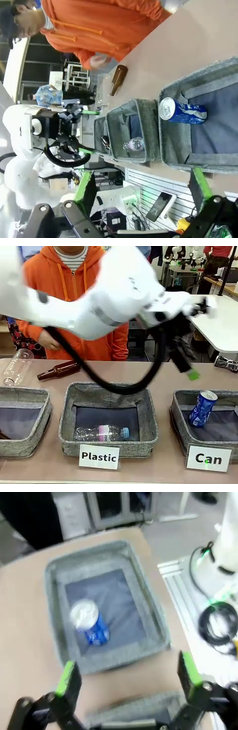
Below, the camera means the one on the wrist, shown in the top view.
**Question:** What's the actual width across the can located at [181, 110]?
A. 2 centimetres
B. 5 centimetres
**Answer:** B. 5 centimetres

